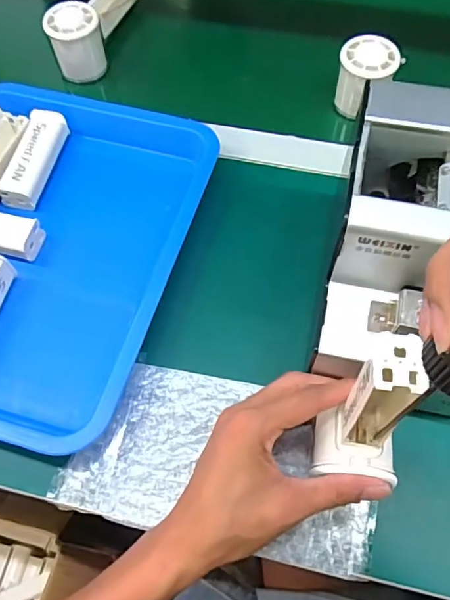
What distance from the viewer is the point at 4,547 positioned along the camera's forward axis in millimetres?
900

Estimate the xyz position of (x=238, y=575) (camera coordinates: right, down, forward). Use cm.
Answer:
(1.3, 27.9, 49.5)

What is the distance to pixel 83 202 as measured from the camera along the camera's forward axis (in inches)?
20.24

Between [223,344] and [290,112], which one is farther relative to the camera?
[290,112]

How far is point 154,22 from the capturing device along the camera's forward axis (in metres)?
0.642

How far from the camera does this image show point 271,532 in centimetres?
29.7

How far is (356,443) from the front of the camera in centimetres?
31.8

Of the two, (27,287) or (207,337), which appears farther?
(207,337)

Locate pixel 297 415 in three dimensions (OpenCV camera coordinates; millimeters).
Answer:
(45, 73, 313)

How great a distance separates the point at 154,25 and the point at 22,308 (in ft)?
1.332

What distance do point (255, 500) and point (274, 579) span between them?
0.213 m

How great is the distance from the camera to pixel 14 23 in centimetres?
103.0

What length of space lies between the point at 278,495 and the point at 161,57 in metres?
0.562

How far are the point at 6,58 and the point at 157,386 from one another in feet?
3.011

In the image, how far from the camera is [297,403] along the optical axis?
318 mm

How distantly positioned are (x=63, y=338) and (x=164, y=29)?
0.419 meters

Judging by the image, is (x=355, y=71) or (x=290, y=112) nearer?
(x=355, y=71)

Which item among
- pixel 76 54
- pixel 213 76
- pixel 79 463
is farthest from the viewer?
pixel 213 76

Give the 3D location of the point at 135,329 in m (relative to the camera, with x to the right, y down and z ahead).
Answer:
(-0.071, 0.024, 0.397)

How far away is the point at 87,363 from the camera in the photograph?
46.0 centimetres

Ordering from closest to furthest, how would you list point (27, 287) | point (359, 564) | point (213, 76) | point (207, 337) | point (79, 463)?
point (359, 564)
point (79, 463)
point (27, 287)
point (207, 337)
point (213, 76)

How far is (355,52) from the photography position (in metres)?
0.517

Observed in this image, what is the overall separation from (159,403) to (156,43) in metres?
0.473
